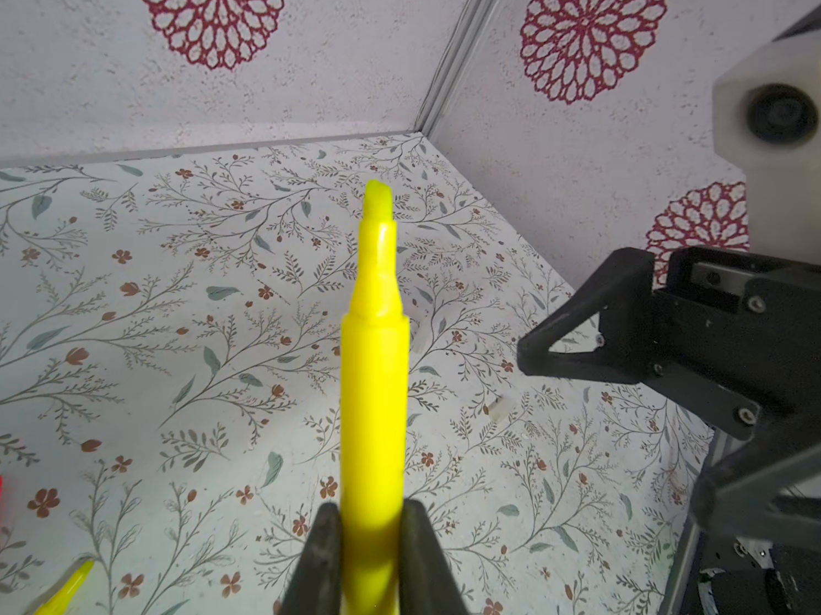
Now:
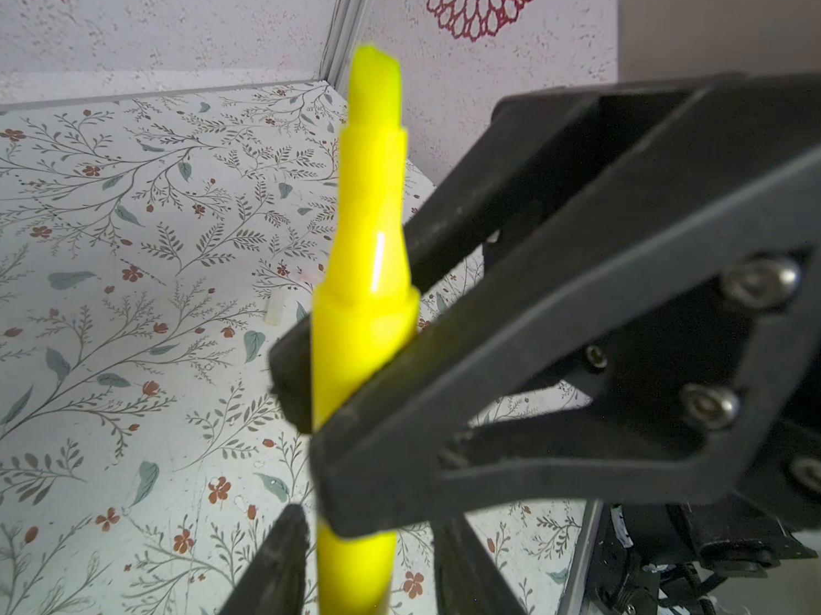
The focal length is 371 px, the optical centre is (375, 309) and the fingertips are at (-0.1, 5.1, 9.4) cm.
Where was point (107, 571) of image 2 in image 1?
[244, 538]
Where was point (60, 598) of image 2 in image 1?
[211, 551]
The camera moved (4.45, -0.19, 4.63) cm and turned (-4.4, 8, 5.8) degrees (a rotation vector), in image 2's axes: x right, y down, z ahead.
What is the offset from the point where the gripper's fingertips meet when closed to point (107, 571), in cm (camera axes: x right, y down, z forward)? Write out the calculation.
In image 1: (244, 538)
Lens distortion: small
With the camera's turn undone = (244, 538) rotated by (4.4, -8, -5.8) degrees = (213, 526)
Disparity in x = 213 - 107 = 106 px
Pixels from centre = 213 - 375 = -162 px
Depth = (focal length · move right - pixels from centre · move ahead) / disparity = (371 · 4.45 - (-162) · 4.63) / 106 = (1650.95 - (-750.06)) / 106 = 2401.01 / 106 = 22.7 cm
Right of the camera ≈ -16.3 cm
Down from the camera ≈ 15.1 cm
From the fingertips = (right, down, depth) - fingertips = (-16.3, 15.1, 22.7) - (-0.1, 5.1, 9.4) = (-16.2, 10.0, 13.3) cm
Would the fingertips close on that exact spot? no
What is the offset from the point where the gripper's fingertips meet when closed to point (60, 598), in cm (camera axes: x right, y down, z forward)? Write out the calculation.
In image 1: (211, 551)
Lens distortion: small
With the camera's turn undone = (211, 551) rotated by (4.4, -8, -5.8) degrees = (180, 545)
Disparity in x = 180 - 60 = 120 px
Pixels from centre = 180 - 375 = -195 px
Depth = (focal length · move right - pixels from centre · move ahead) / disparity = (371 · 4.45 - (-195) · 4.63) / 120 = (1650.95 - (-902.85)) / 120 = 2553.8 / 120 = 21.3 cm
Right of the camera ≈ -18.0 cm
Down from the camera ≈ 15.7 cm
From the fingertips = (right, down, depth) - fingertips = (-18.0, 15.7, 21.3) - (-0.1, 5.1, 9.4) = (-17.9, 10.6, 11.9) cm
Would the fingertips close on that exact spot? no
